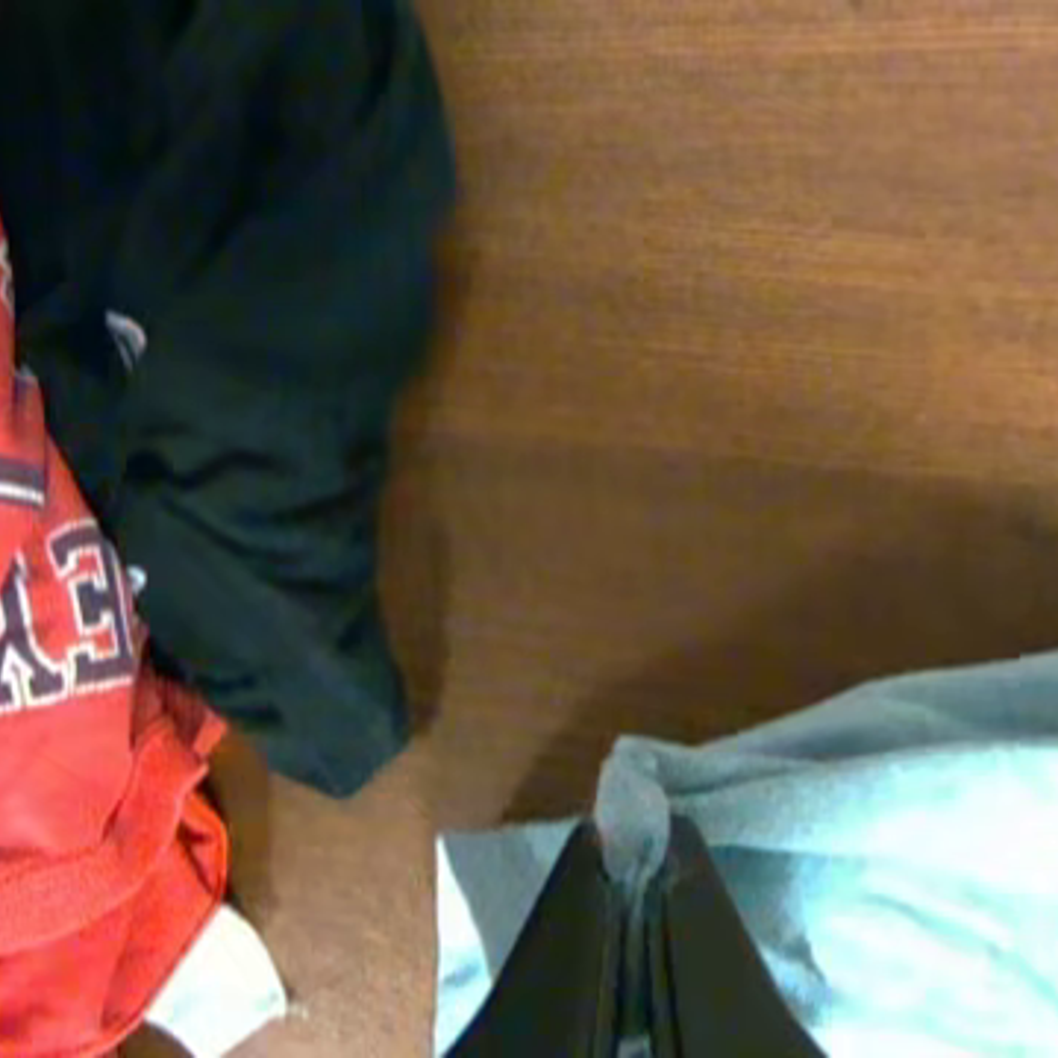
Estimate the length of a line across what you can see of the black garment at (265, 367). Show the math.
Real span ≈ 10.8 cm
Edges: (54, 433), (431, 317)
Span in the image = √((431 - 54)² + (433 - 317)²) = 394 px
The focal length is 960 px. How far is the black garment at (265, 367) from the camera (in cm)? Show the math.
Distance = focal length × real span / span in the image = 960 × 10.8 / 394 = 26.3 cm
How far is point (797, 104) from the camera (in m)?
0.270
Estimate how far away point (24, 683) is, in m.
0.242
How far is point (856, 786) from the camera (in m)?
0.209
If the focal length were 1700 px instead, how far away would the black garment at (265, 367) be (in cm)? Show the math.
Distance = focal length × real span / span in the image = 1700 × 10.8 / 394 = 46.6 cm
